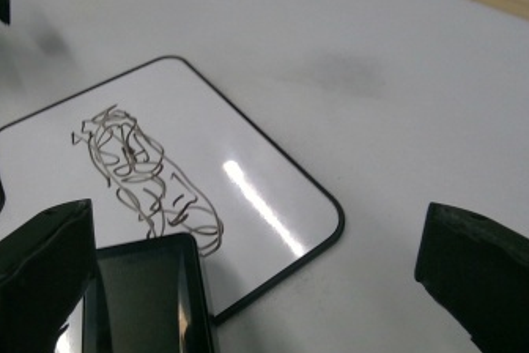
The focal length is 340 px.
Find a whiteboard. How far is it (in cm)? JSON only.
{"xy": [147, 147], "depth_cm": 22.6}
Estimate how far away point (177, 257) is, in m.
0.143
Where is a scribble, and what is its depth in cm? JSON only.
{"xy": [156, 191], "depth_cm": 20.5}
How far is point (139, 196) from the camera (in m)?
0.204
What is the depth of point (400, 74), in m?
0.253
